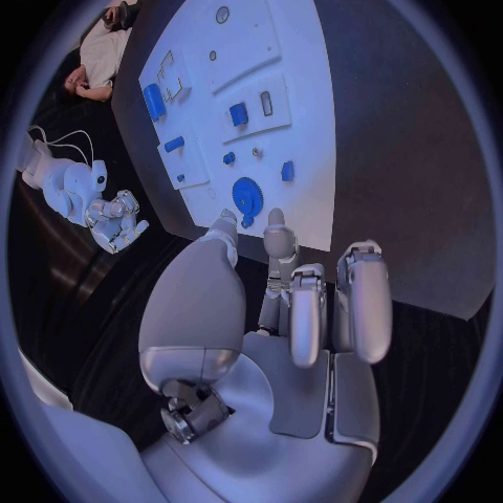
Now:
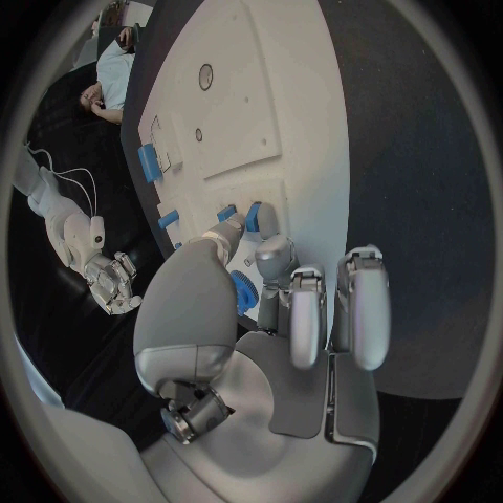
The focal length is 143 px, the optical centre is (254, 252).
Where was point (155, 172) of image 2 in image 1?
[160, 107]
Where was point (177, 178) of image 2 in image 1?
[183, 106]
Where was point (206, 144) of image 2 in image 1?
[219, 61]
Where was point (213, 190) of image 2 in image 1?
[222, 99]
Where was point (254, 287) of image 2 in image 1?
[259, 187]
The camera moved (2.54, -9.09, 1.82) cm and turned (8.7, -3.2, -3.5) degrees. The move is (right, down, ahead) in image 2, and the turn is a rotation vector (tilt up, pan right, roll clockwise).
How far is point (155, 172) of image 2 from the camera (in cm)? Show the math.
Match in image 1: (160, 107)
Lens distortion: too large to triangulate
Depth by eye ~ 22.0 cm
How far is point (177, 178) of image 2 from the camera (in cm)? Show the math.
Match in image 1: (183, 106)
Lens distortion: too large to triangulate
Depth by eye ~ 21.1 cm
